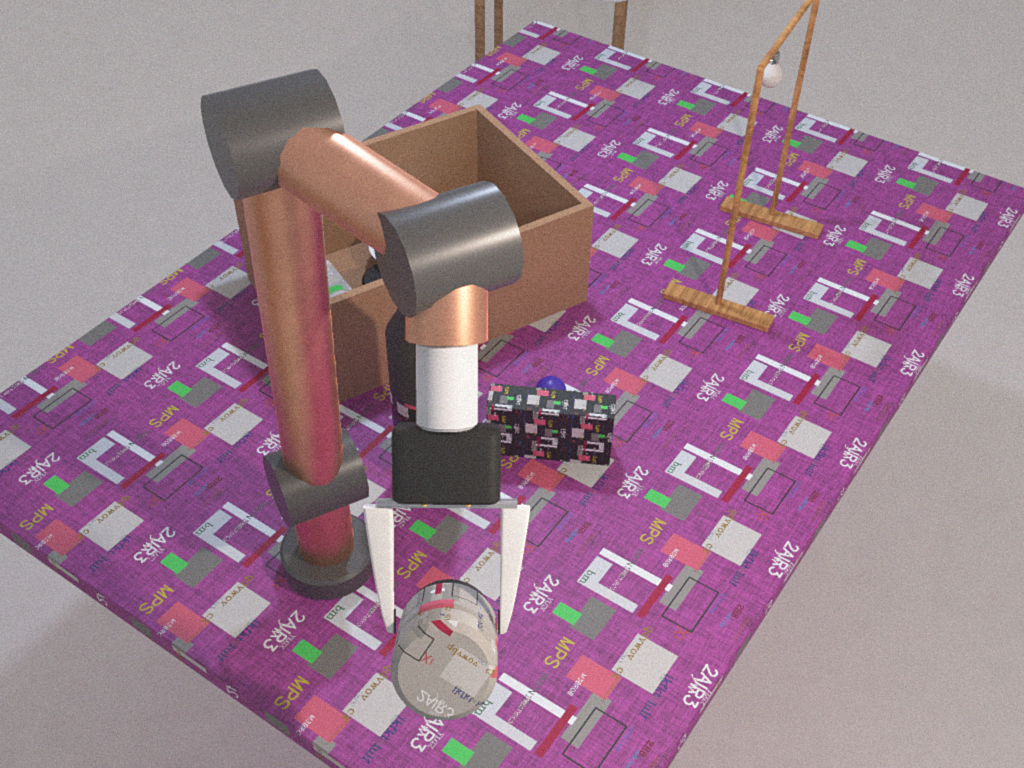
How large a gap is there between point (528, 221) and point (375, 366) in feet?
1.182

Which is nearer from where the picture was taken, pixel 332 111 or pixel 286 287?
pixel 332 111

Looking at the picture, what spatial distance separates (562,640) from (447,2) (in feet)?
10.368

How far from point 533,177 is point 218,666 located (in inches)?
31.85

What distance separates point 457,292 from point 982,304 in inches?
93.84

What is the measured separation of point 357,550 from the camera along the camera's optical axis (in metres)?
1.332

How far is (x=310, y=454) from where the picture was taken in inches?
46.14

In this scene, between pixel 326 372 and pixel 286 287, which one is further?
pixel 326 372

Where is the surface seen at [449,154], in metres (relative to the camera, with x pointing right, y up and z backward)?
(-0.095, 0.349, -1.774)

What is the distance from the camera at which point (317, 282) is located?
39.67 inches

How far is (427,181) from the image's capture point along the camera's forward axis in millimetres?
1783

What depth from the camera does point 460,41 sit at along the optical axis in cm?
381.6

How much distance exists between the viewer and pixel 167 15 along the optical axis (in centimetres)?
391.6

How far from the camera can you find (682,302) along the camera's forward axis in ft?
5.556

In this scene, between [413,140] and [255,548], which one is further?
[413,140]

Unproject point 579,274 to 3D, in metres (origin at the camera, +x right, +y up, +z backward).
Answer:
(0.096, 0.155, -1.656)

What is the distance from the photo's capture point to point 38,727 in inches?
81.19
